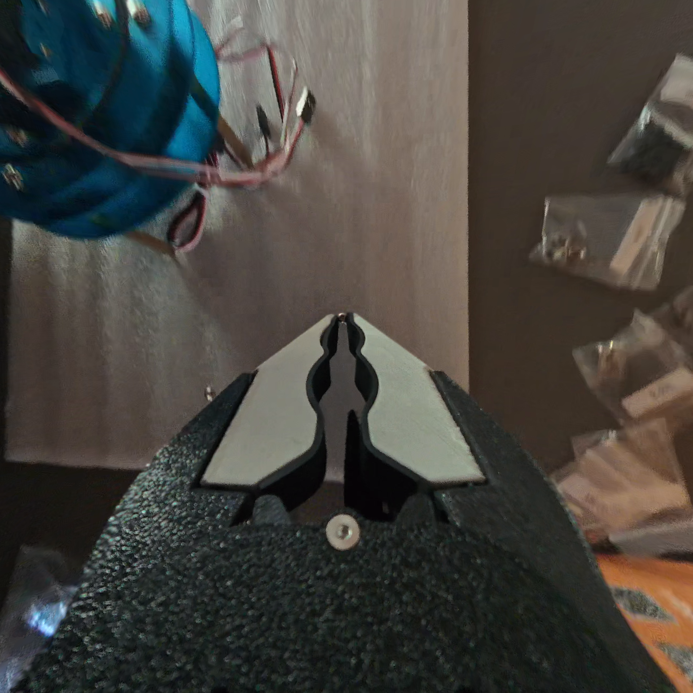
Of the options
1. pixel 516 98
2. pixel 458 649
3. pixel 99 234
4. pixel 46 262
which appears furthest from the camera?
pixel 46 262

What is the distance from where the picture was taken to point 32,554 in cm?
18.1

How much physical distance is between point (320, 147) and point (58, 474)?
0.25 m

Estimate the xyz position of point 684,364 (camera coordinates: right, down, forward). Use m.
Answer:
(0.160, 0.008, 0.138)

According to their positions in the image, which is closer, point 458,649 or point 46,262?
point 458,649

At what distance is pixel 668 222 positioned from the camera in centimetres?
13.8

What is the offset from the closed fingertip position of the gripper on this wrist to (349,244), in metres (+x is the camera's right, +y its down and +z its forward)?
(0.003, -0.041, 0.008)

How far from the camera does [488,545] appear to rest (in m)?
0.05

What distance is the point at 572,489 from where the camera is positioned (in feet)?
0.43

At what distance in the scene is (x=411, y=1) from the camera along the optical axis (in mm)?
159

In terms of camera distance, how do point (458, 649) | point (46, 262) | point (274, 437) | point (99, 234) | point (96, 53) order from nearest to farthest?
point (458, 649) → point (274, 437) → point (96, 53) → point (99, 234) → point (46, 262)

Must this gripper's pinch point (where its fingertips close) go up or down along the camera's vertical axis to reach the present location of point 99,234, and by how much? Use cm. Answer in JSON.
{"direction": "up", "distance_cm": 3.3}

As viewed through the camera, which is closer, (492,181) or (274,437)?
(274,437)

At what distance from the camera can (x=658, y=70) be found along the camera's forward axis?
0.14m

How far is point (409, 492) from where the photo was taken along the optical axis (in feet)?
0.22

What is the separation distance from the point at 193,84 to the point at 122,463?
0.20m

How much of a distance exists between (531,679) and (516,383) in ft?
0.43

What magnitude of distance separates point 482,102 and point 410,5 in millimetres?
68

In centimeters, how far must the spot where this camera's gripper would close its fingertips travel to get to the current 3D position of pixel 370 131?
10.5

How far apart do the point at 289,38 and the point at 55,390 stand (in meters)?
0.25

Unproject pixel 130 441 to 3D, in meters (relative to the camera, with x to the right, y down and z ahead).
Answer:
(-0.129, 0.057, 0.174)

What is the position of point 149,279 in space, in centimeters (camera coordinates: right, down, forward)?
(-11.8, -4.0, 17.5)

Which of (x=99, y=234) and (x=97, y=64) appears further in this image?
(x=99, y=234)

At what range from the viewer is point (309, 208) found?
0.16 m

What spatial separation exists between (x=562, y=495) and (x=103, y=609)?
0.540 ft

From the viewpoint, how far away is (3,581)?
184 mm

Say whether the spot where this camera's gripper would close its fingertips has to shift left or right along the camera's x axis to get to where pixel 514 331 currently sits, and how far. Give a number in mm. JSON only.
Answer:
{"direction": "right", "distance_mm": 87}
